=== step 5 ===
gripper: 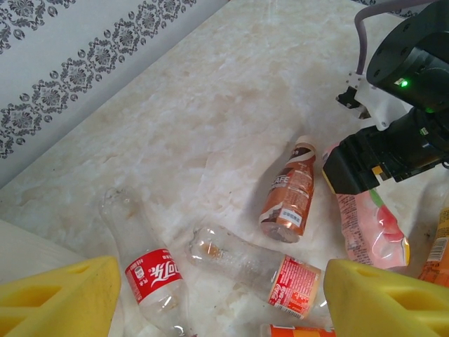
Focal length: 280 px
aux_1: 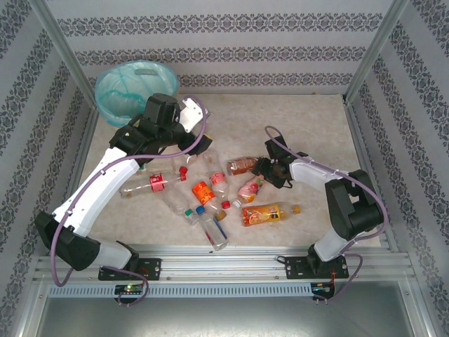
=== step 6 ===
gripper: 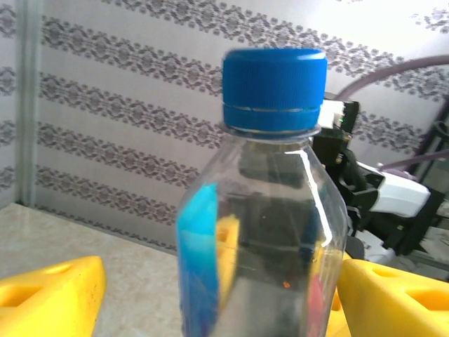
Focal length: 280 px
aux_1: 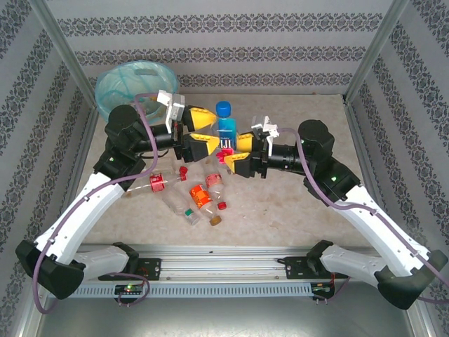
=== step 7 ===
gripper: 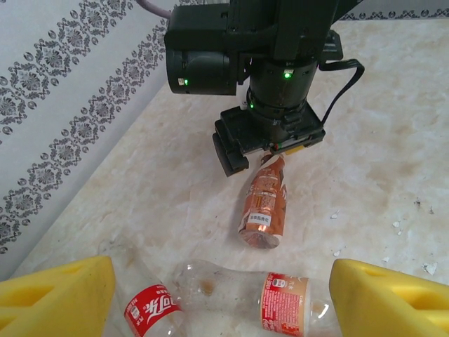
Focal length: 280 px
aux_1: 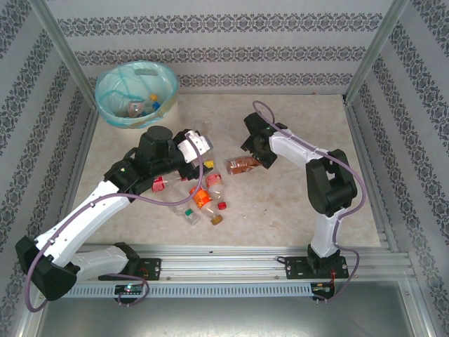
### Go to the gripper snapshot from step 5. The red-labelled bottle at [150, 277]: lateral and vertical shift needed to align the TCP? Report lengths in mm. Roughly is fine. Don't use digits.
Eighty-four millimetres left; one hundred eighty-seven millimetres down

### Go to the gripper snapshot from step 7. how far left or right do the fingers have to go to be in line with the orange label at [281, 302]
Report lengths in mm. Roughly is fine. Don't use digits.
Sixty-two millimetres right

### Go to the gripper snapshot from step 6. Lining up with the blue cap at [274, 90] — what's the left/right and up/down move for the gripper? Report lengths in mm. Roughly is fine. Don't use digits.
Thirteen millimetres right; sixty millimetres up

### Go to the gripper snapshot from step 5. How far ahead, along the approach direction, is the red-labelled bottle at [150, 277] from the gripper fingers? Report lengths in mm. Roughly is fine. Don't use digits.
One hundred sixty-nine millimetres

